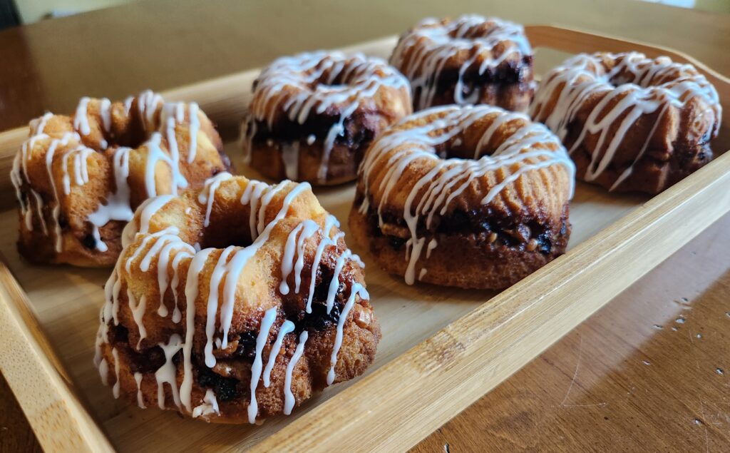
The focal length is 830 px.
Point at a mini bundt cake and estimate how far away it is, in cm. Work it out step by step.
Position in the image: (233, 302)
Edges: (99, 329), (362, 278)
Size in pixels = √((362 - 99)² + (329 - 278)²) = 268 px
Real size ≈ 9.5 cm
Distance = focal length · real size / size in pixels = 830 · 9.5 / 268 = 29.4 cm
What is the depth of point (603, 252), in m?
0.30
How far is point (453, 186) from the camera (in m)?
0.35
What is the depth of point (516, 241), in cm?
35.4
